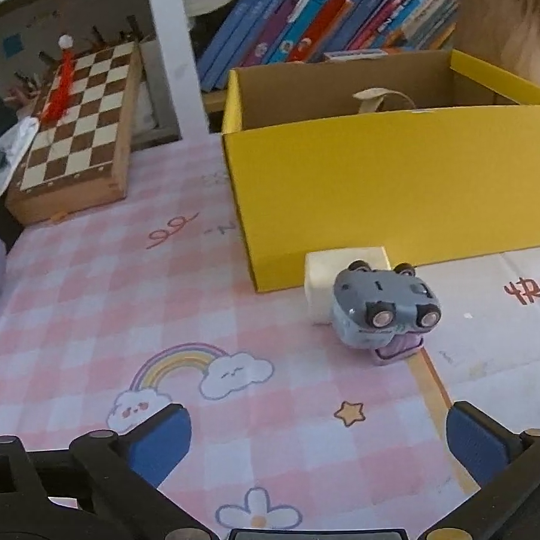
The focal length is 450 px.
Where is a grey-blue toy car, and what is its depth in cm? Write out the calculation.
Position in the image: (383, 310)
Endpoints: (332, 309), (441, 316)
Span in pixels = sqrt((441 - 332)^2 + (316 - 309)^2) = 109 px
Physical span ≈ 5.9 cm
Distance = focal length * physical span / span in pixels = 450 * 5.9 / 109 = 24.4 cm
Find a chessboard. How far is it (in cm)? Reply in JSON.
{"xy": [74, 167], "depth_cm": 42.4}
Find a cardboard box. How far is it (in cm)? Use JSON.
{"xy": [466, 175], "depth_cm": 27.3}
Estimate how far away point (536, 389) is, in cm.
22.9
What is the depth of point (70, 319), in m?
0.31
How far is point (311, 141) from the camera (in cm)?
24.4
